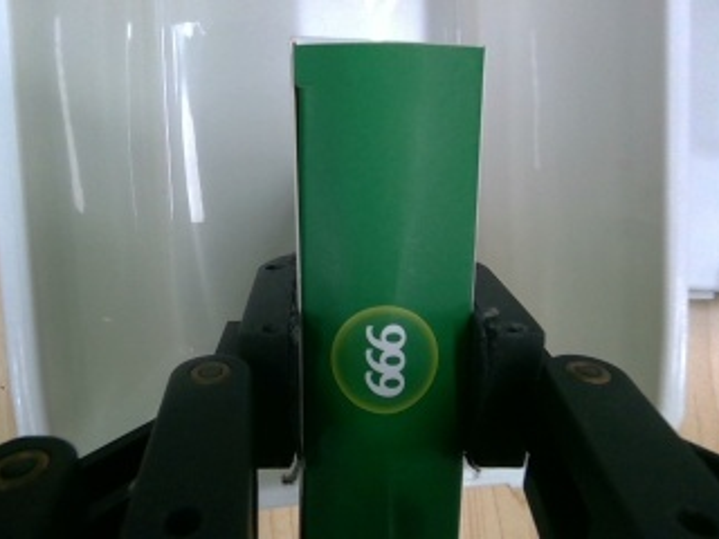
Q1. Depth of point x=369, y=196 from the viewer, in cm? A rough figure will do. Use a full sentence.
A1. The distance from the camera to point x=369, y=196 is 8cm.

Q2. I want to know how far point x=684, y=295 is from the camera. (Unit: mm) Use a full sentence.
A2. Point x=684, y=295 sits 140mm from the camera.

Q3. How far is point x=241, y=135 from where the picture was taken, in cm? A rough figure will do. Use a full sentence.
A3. From the lens, point x=241, y=135 is about 24cm away.

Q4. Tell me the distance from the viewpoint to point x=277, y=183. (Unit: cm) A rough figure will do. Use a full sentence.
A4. Point x=277, y=183 appears at a camera distance of 24cm.

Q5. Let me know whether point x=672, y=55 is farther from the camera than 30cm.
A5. No

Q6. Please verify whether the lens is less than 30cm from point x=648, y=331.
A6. Yes

